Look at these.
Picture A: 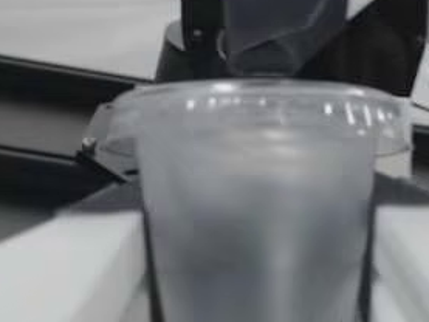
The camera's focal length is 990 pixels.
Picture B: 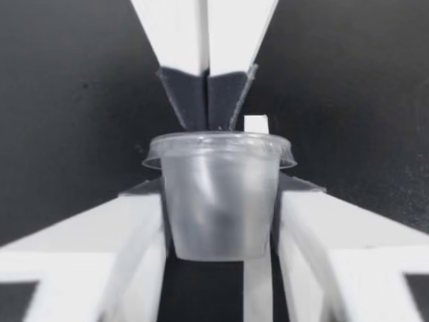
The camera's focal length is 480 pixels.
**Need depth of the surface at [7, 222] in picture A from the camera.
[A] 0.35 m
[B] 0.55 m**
[B]

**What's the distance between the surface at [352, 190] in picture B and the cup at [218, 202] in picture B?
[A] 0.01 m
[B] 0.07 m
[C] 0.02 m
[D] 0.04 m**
[B]

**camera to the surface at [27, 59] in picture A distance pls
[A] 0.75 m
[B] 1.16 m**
[A]

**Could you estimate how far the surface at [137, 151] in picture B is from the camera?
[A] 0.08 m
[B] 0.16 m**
[B]

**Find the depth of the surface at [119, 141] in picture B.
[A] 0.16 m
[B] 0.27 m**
[A]

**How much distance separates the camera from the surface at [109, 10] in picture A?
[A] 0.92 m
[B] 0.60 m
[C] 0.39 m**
[A]

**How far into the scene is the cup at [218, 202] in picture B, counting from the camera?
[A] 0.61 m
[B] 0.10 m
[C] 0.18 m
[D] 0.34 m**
[B]

